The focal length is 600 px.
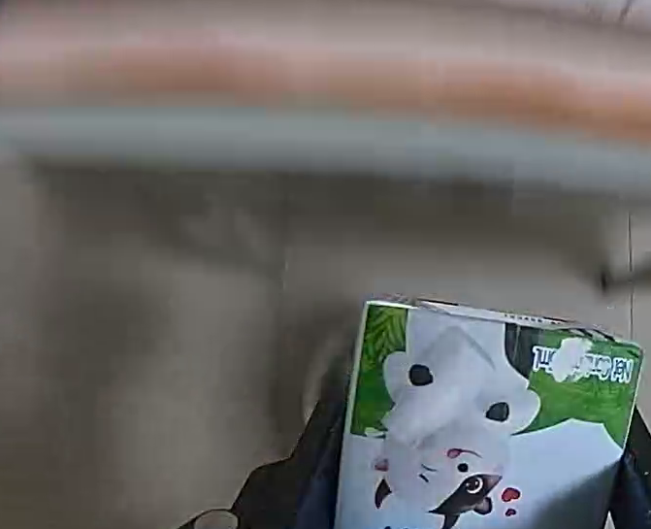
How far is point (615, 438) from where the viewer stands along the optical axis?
89 mm

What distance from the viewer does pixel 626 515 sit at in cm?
8.5

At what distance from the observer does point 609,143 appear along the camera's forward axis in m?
0.184

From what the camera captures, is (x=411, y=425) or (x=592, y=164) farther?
(x=592, y=164)

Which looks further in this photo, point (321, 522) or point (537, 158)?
point (537, 158)

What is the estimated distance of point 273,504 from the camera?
8.6 centimetres

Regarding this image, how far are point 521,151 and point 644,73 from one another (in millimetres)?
58

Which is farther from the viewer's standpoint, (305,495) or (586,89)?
(586,89)

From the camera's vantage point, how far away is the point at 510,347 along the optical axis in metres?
0.092

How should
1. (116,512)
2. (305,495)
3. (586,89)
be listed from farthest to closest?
(116,512) → (586,89) → (305,495)

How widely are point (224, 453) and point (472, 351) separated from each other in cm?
73.7

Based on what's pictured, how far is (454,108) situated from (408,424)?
0.405ft

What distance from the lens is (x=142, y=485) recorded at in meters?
0.765

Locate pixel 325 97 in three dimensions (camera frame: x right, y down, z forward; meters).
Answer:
(-0.001, -0.054, 0.193)

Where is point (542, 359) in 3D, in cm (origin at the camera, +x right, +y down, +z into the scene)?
(3.5, 1.6, 9.1)

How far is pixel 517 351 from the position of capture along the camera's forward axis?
92 millimetres

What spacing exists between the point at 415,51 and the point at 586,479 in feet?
0.486

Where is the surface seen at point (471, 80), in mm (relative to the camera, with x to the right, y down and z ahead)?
(46, -61, 187)

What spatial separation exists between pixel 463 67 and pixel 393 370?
12.8 centimetres

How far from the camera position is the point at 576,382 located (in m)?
0.090

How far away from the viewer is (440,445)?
9.4 centimetres

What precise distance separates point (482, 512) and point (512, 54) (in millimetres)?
153

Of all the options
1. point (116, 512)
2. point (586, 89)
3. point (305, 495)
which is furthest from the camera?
point (116, 512)
